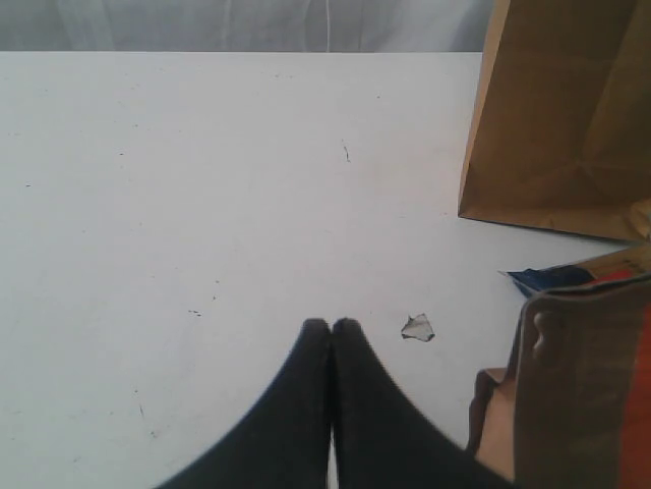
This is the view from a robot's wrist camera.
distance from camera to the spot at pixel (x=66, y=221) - 38.7 cm
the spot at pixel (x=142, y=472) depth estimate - 24.4 cm
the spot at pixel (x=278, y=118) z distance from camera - 54.1 cm
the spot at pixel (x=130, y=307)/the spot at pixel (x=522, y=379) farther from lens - the spot at pixel (x=130, y=307)
